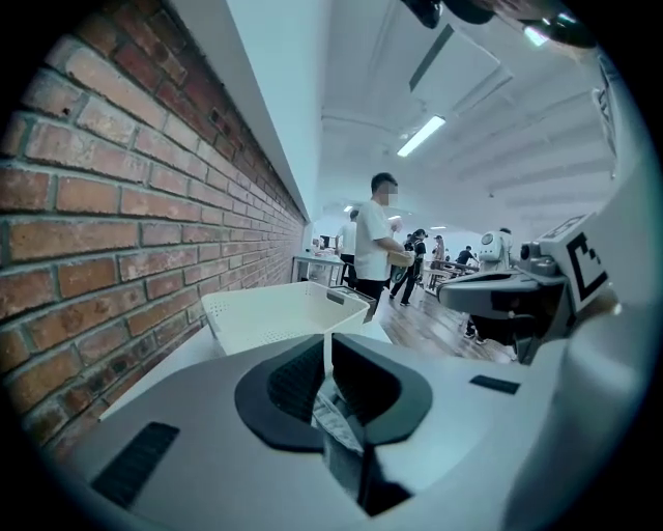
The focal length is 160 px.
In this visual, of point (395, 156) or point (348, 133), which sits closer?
point (348, 133)

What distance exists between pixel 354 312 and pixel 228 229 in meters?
0.537

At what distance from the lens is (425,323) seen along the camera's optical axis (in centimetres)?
231.8

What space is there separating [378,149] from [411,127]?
3.071 ft

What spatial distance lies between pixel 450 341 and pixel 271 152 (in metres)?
2.856

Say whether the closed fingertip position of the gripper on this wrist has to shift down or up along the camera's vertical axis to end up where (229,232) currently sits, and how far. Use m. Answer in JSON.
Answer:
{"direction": "up", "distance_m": 0.162}

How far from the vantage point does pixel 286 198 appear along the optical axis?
1.329 meters

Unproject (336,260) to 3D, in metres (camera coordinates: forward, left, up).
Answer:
(2.464, -0.102, 0.005)

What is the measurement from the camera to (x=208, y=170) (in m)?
0.343

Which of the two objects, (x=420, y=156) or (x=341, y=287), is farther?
(x=420, y=156)

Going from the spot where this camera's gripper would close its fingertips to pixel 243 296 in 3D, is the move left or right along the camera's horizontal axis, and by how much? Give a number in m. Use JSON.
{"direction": "left", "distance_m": 0.234}

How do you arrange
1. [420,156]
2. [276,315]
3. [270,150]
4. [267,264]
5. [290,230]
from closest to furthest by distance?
[276,315] → [270,150] → [267,264] → [290,230] → [420,156]

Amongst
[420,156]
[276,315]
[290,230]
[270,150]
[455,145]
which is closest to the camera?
[276,315]

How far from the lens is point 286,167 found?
0.761 metres

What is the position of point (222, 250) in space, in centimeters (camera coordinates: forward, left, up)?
(49.8, 38.9, 3.9)

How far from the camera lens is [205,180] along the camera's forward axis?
1.129 ft

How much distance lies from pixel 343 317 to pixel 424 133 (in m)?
2.759

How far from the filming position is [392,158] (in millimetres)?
2822

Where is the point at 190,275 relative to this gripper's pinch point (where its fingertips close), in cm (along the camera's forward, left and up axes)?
(23.6, 39.5, 1.4)

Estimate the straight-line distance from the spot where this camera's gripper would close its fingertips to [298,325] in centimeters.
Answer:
43.8

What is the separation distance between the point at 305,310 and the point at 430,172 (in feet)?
14.373

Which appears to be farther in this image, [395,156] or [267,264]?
[395,156]

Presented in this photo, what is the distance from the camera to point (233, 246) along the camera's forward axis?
0.580 m

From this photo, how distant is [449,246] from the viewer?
13.781 ft

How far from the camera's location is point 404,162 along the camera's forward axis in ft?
10.051

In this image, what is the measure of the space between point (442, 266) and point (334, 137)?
14.055 ft

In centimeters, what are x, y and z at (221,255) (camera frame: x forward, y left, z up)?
(49.6, 39.1, 2.0)
